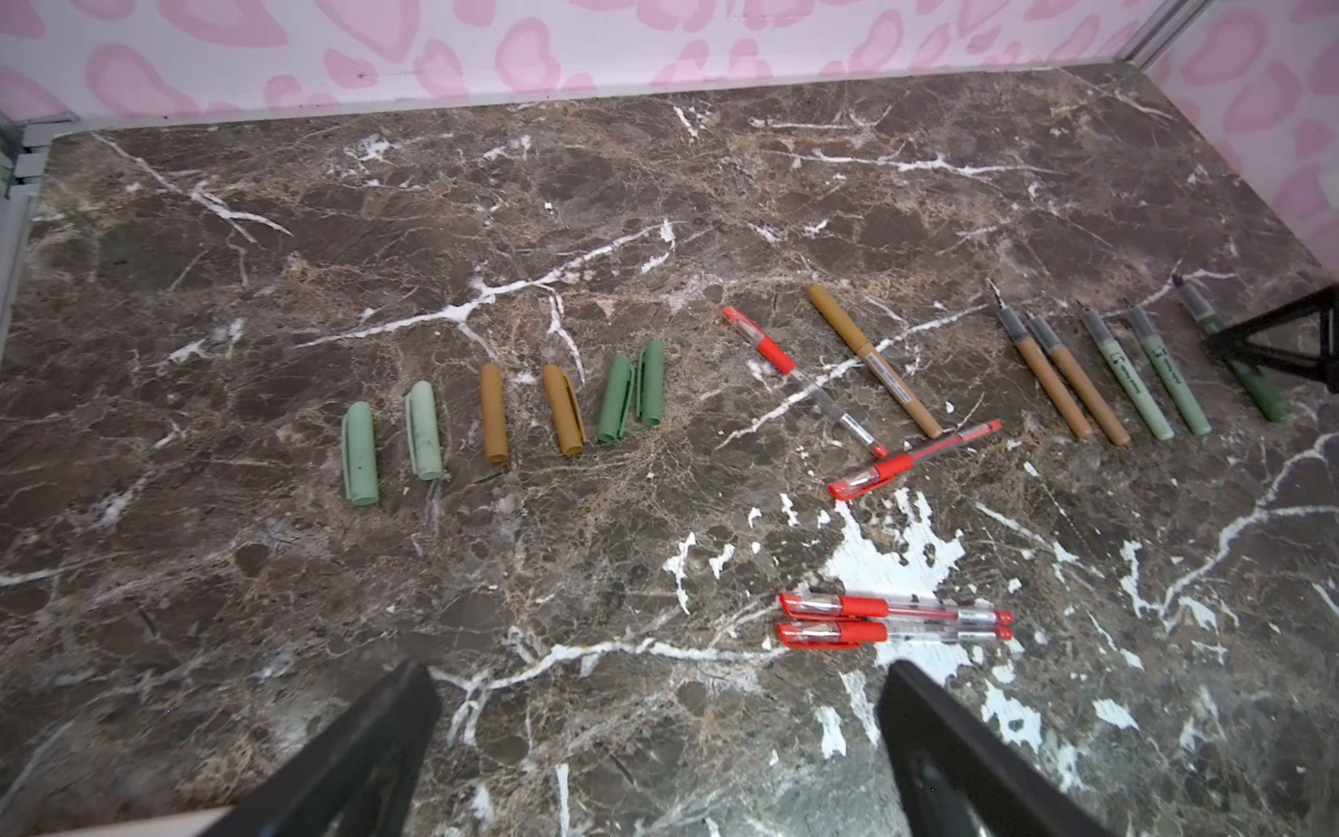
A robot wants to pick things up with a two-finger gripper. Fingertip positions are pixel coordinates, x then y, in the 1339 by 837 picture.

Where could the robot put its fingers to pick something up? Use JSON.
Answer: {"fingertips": [[607, 453], [623, 350]]}

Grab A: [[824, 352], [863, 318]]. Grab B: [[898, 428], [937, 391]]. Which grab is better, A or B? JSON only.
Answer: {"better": "A", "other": "off_balance"}

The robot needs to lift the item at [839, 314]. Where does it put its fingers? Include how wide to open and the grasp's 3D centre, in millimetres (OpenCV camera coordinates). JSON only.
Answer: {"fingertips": [[846, 379], [888, 346]], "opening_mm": 50, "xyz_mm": [162, -39, 356]}

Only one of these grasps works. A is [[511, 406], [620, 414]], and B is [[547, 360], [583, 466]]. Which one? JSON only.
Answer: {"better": "B", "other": "blocked"}

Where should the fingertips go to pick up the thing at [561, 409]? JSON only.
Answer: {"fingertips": [[554, 351], [575, 476]]}

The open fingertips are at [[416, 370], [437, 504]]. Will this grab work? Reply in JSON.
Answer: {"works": true}

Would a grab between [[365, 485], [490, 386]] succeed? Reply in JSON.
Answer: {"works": false, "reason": "blocked"}

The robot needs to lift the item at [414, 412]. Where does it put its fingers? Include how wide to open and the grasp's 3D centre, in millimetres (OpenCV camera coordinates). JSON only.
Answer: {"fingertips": [[409, 377], [442, 497]], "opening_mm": 80, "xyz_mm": [-141, 10, 289]}

